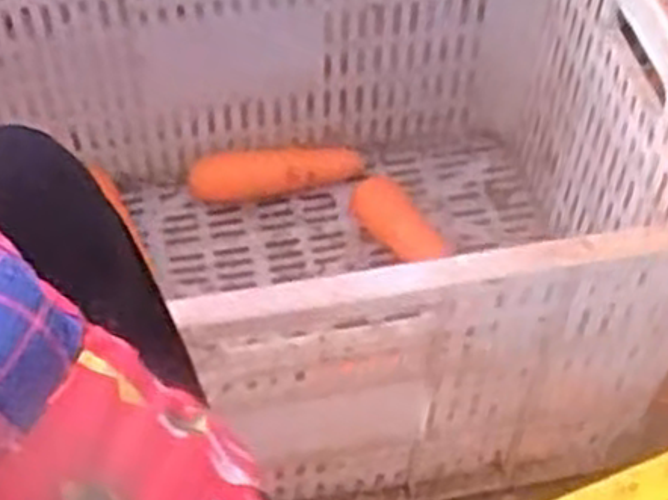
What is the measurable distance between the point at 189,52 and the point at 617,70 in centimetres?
31.9

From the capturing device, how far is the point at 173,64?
2.785 ft

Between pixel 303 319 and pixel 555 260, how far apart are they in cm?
13.4

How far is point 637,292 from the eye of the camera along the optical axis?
0.628 m

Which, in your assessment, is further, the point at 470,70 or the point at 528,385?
the point at 470,70

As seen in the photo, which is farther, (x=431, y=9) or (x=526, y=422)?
(x=431, y=9)

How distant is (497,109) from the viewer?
96.0 cm

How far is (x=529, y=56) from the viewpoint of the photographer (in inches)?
35.56

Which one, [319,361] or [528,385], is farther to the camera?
[528,385]

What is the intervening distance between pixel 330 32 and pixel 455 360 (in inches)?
12.98

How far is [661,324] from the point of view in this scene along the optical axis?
26.33 inches

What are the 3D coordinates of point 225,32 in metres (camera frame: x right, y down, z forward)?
(-0.083, -0.167, 0.839)

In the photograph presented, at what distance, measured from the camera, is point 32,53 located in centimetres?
81.6

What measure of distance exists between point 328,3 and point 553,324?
0.336m

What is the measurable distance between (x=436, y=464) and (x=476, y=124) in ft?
1.099

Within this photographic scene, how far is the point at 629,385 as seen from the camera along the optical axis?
0.723 m

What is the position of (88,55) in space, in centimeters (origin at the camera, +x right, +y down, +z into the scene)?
(-18.6, -14.8, 82.7)

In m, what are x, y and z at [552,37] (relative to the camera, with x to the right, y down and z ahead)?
(0.172, -0.168, 0.867)

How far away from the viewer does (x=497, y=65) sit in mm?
933

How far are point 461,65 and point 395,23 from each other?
98mm

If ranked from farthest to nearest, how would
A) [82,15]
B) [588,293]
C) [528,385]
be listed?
[82,15] > [528,385] > [588,293]

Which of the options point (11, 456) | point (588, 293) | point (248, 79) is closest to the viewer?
point (11, 456)

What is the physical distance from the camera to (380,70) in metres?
0.922
